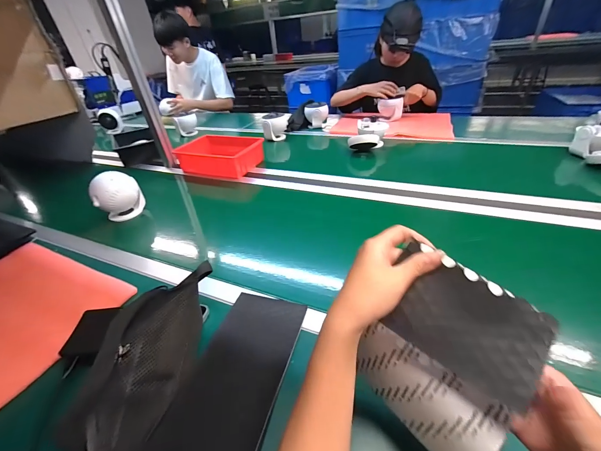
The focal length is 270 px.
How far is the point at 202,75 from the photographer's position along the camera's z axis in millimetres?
1893

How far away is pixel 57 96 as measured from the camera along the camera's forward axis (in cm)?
98.9

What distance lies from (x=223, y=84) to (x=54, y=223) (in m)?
1.292

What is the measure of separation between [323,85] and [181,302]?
227.9 centimetres

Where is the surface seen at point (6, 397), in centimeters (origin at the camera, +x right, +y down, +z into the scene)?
(-43.5, 25.5, 40.0)

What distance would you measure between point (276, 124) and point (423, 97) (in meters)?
0.738

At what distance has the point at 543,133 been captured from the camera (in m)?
1.060

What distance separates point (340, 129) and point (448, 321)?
1337 millimetres

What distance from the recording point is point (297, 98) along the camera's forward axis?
2.439 metres

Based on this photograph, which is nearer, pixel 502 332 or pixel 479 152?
pixel 502 332

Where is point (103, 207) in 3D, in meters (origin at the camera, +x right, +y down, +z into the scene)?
(-0.547, -0.051, 0.752)

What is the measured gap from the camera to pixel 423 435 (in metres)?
0.260

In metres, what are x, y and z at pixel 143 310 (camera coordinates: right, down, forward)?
(-0.232, 0.126, 0.400)

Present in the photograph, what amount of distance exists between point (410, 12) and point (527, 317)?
1330mm

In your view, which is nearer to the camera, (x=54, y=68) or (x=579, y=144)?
(x=579, y=144)

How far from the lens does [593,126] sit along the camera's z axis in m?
0.857

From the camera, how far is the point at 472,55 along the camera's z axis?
1887 mm

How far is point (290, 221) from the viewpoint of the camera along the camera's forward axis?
1.010m

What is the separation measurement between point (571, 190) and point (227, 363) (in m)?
1.115

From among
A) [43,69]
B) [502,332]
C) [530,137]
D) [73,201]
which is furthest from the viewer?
[73,201]

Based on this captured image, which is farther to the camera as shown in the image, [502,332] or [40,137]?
[40,137]

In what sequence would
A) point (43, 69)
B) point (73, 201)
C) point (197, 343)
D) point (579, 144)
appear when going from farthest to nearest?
point (73, 201) > point (43, 69) > point (579, 144) > point (197, 343)

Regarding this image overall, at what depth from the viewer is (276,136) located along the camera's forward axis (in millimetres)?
1277
